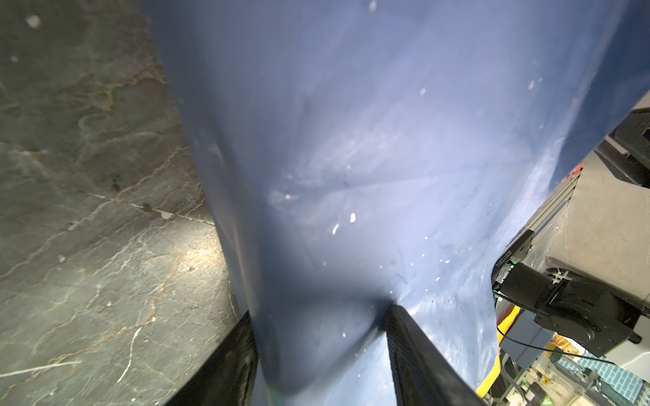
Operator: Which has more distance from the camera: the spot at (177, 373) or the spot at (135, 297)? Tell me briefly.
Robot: The spot at (177, 373) is deeper.
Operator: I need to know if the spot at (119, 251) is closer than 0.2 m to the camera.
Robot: Yes.
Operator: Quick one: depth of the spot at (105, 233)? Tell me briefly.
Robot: Approximately 0.09 m.
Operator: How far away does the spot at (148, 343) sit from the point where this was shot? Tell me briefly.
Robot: The spot at (148, 343) sits about 0.12 m away.
